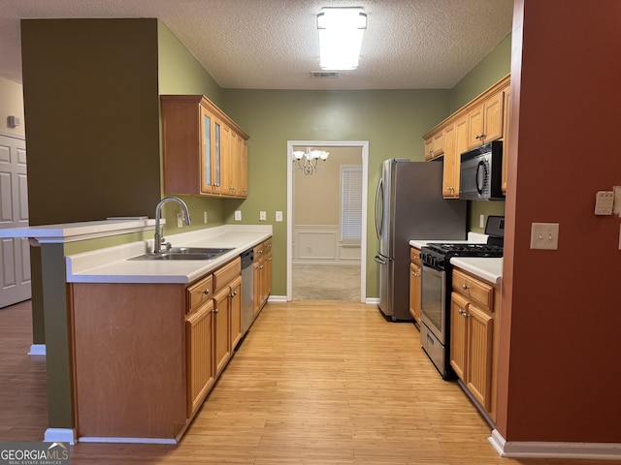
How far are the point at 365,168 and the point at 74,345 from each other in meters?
3.76

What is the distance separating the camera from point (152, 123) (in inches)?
120

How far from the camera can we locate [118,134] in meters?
3.06

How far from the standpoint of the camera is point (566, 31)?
1.83 m

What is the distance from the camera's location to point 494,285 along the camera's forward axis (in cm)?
211

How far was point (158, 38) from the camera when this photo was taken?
9.91 feet

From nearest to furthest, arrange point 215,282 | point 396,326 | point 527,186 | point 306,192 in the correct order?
point 527,186 → point 215,282 → point 396,326 → point 306,192

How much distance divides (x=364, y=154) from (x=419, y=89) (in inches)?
40.3

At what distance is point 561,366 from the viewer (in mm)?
1947

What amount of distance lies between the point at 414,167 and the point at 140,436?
3311mm

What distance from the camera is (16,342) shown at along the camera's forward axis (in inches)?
139

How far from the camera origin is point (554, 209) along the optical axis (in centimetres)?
188

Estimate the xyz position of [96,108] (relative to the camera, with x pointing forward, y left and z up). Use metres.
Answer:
(3.07, 1.66, 0.96)

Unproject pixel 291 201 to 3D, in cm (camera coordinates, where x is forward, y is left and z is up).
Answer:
(504, 24, 40)

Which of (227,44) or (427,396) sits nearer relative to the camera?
(427,396)

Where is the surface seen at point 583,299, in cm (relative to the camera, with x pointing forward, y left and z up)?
(191, -132, -33)

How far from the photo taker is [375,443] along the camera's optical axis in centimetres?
207

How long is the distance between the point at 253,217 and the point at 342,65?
2.19 metres

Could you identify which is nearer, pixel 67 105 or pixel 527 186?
pixel 527 186

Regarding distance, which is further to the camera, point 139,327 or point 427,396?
point 427,396

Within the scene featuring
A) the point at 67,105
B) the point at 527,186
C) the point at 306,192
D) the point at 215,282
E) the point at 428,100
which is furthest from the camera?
the point at 306,192

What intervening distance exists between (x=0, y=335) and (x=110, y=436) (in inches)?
98.8

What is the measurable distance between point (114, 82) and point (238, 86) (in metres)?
1.98
